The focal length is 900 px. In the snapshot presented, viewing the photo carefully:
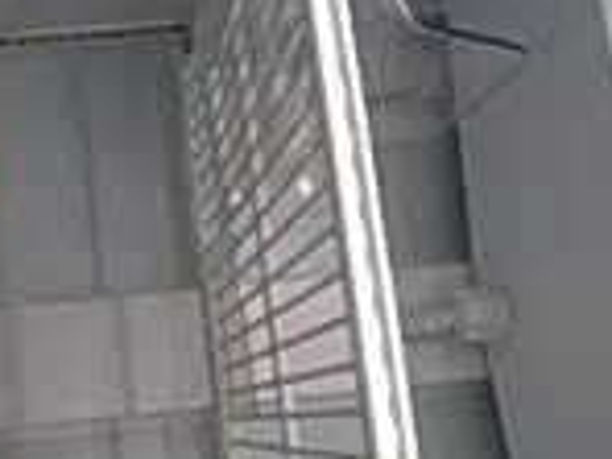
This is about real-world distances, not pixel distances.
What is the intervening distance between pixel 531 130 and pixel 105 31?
0.293 meters

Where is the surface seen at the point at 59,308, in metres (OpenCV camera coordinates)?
(-0.173, 0.055, 0.609)

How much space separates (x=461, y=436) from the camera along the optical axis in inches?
26.35

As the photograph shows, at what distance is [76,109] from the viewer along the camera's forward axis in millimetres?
660

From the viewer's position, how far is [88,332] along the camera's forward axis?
61.1 centimetres

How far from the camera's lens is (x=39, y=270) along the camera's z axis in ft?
2.068

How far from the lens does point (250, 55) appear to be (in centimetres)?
48.9

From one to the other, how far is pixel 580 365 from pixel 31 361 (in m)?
0.349

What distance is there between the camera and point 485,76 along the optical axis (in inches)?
16.79

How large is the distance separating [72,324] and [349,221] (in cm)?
35.0

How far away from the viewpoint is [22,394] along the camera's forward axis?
590mm

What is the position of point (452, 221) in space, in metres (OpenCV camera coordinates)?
(0.102, -0.005, 0.699)

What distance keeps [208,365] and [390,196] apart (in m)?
0.189

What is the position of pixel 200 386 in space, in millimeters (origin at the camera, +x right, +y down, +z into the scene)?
(-75, 110, 620)

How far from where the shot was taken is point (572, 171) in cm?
56.3

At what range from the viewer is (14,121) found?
64.6cm

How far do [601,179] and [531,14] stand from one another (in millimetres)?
122

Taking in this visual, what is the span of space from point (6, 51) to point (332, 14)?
38.7 cm
